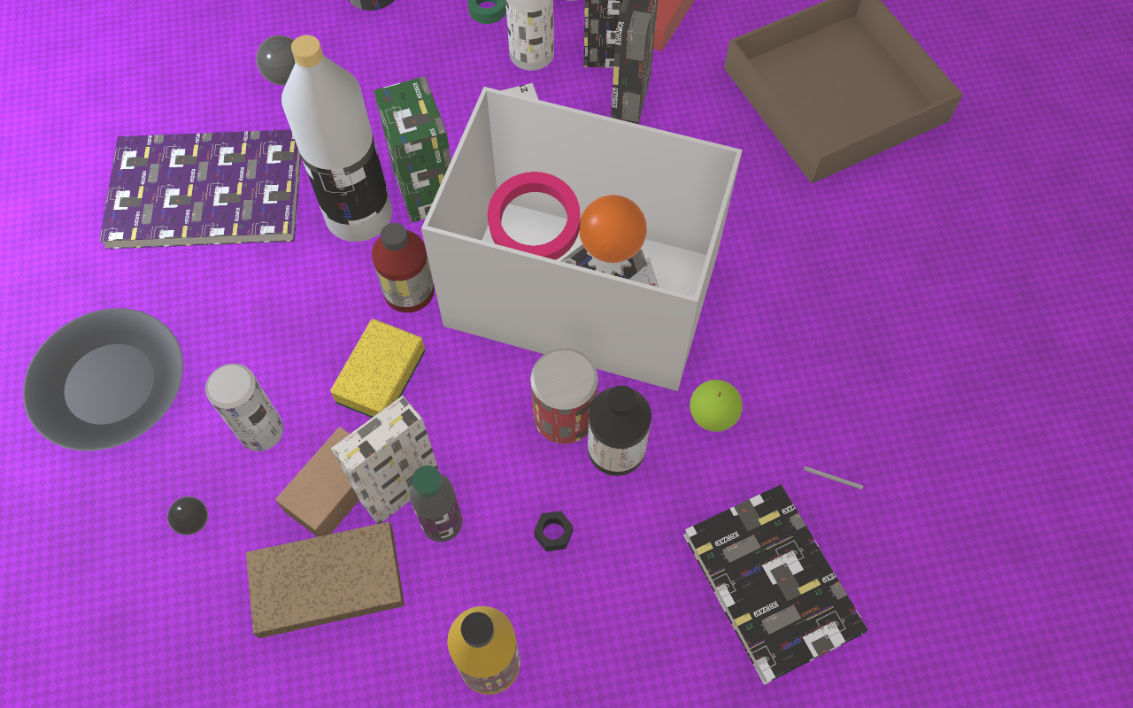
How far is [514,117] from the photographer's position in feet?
3.998

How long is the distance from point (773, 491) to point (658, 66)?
647 mm

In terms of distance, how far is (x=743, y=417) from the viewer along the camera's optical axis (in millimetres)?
1251

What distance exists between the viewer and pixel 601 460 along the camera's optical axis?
3.905 feet

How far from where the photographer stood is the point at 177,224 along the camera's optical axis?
4.432 feet

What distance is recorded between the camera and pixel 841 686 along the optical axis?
43.86 inches

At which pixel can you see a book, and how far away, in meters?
[774,583], 1.141 meters

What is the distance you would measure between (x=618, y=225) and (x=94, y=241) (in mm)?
698

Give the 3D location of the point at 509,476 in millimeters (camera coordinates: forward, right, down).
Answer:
(1219, -66, 142)

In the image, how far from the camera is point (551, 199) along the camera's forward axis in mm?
1345

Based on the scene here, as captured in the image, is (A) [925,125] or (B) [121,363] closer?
(B) [121,363]

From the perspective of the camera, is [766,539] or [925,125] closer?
[766,539]

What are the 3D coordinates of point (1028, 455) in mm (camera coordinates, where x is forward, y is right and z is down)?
(1229, 540, 118)

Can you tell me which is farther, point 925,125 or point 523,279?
point 925,125

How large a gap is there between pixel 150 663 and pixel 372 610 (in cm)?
24.2

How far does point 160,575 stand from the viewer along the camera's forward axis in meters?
1.168

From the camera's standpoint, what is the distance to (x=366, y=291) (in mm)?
1329

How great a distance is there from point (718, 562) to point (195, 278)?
740 millimetres
